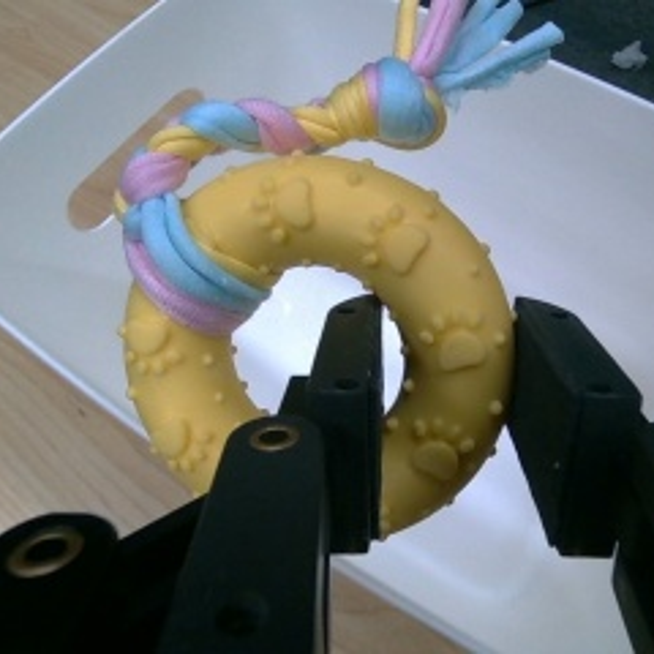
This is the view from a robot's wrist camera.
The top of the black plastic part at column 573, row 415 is twenty-two centimetres above the work surface.
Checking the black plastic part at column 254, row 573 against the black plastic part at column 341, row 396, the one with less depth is the black plastic part at column 254, row 573.
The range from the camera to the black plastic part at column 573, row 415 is nine centimetres.
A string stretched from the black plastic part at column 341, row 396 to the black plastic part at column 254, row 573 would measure three centimetres.
